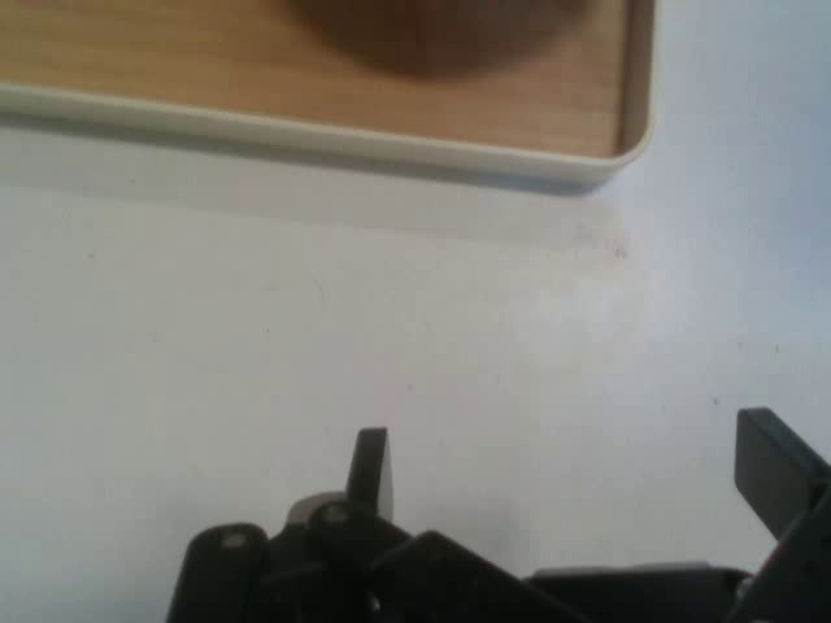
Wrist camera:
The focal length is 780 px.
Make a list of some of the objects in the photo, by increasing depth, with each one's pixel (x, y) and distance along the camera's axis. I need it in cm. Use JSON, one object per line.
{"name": "brown round object", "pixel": [429, 38], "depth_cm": 31.4}
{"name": "wooden tray", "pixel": [561, 88], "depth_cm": 31.5}

